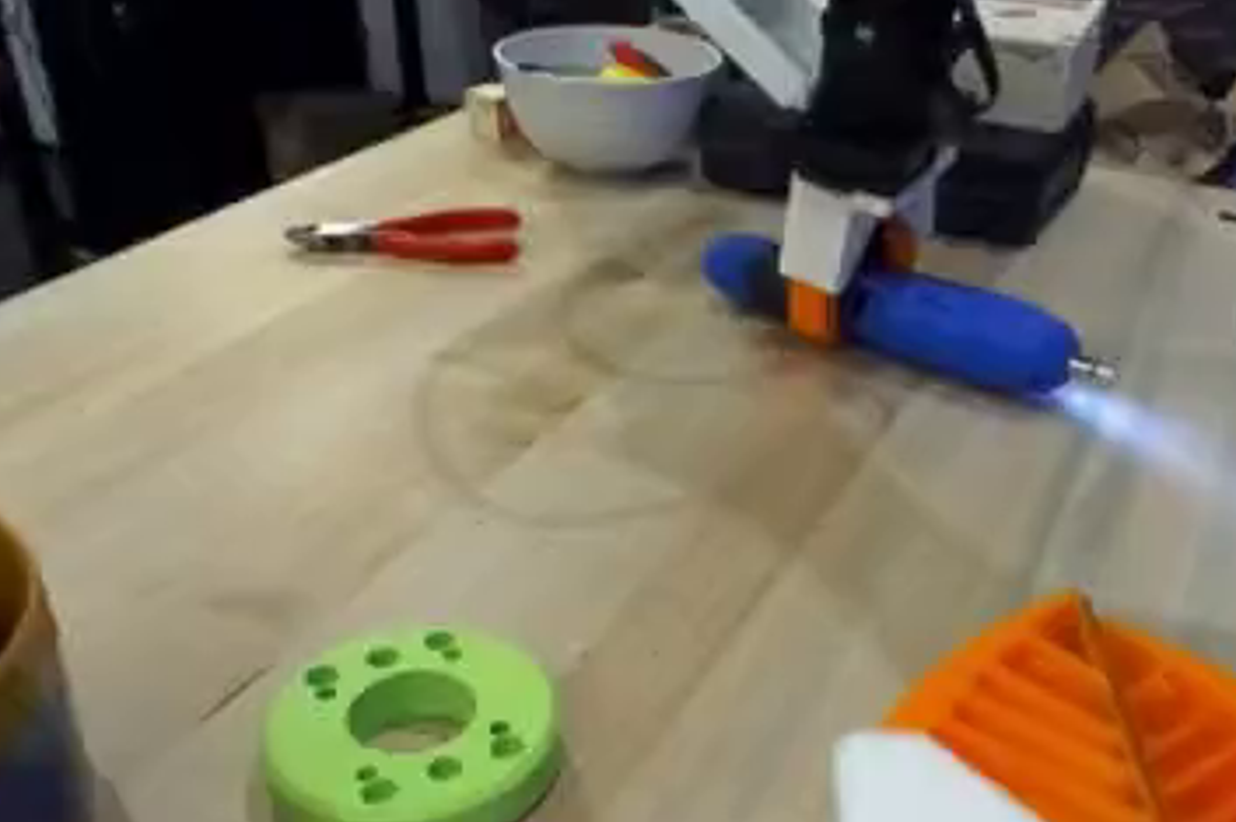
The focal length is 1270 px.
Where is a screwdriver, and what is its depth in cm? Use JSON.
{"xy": [961, 334], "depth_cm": 61.6}
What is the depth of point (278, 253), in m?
0.73
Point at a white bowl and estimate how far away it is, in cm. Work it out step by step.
Location: (610, 127)
Opposite edges: (509, 97), (702, 97)
Size in pixels = 702 - 509 = 193 px
Actual size ≈ 12.5 cm
Depth = focal length × actual size / size in pixels = 1270 × 12.5 / 193 = 82.3 cm
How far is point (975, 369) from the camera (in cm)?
61.7
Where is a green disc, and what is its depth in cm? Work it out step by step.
Location: (383, 799)
Opposite edges: (263, 758), (556, 729)
Size in pixels = √((556 - 263)² + (758 - 729)²) = 294 px
Actual size ≈ 8.4 cm
Depth = focal length × actual size / size in pixels = 1270 × 8.4 / 294 = 36.3 cm
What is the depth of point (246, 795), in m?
0.38
